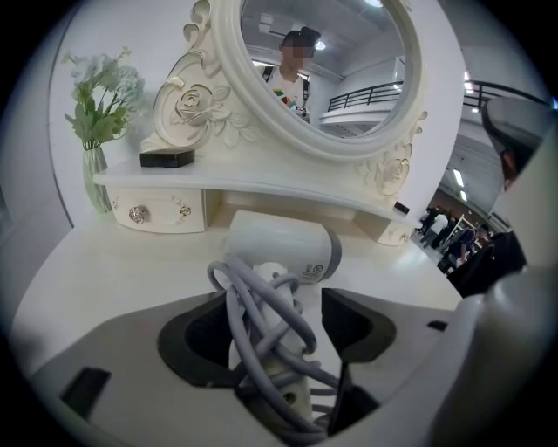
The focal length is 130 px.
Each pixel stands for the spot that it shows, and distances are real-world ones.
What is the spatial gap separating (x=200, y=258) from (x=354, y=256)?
0.260 m

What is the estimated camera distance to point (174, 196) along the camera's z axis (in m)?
0.138

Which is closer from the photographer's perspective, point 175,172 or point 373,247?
point 175,172

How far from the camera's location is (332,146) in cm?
23.4

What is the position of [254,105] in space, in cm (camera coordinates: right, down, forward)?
(-4.3, -19.8, 17.2)

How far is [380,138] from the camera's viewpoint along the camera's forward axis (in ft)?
0.782

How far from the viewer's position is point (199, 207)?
0.163 meters

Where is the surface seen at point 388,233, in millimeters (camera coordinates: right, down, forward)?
(278, 24, 281)

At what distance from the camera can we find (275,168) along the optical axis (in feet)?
0.847

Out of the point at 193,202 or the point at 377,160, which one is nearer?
the point at 193,202

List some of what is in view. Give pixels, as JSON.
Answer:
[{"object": "grey cord", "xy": [262, 300]}, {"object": "vase", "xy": [97, 197]}, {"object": "tabletop", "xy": [96, 278]}, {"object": "hair dryer", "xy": [284, 248]}]

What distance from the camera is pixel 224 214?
0.237 meters

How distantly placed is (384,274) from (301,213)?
0.220 m

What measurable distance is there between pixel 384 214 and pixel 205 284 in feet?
1.061

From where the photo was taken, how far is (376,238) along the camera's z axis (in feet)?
0.974

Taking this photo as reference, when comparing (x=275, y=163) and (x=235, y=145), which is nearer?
(x=235, y=145)

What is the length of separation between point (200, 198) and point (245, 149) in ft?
0.439

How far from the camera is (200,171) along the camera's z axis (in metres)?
0.151
